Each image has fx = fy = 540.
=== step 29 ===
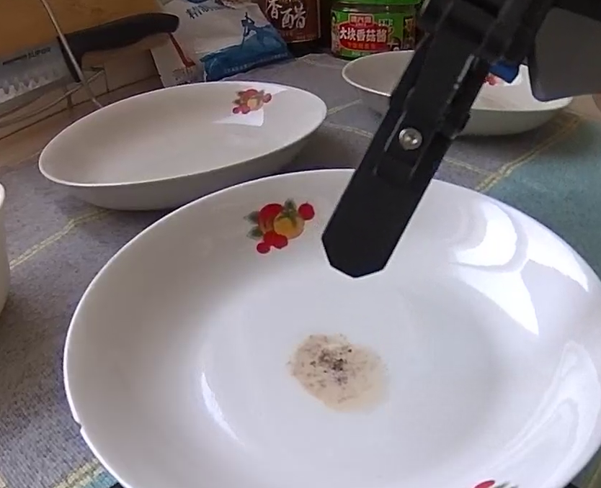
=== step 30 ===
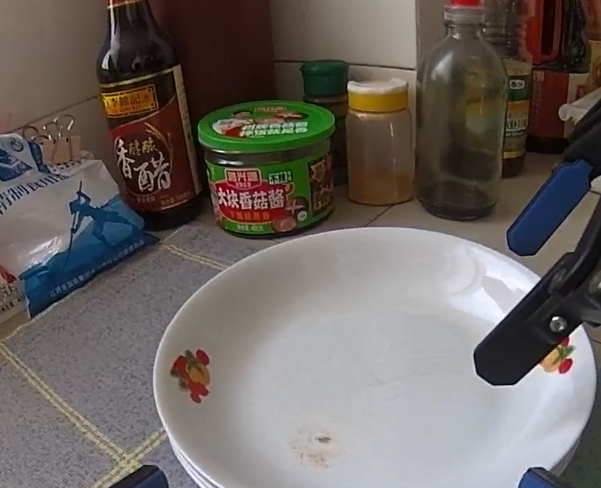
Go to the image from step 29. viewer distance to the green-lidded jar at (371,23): 55.4 centimetres.
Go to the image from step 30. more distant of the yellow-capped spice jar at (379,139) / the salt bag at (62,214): The yellow-capped spice jar.
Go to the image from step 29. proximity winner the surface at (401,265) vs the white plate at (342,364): The white plate at (342,364).
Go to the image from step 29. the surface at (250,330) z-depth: 18.7 centimetres.
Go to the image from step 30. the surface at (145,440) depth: 23.6 centimetres.
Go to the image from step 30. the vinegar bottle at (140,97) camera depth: 38.5 centimetres.
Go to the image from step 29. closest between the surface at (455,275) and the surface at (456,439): The surface at (456,439).
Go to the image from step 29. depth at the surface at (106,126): 37.1 centimetres.
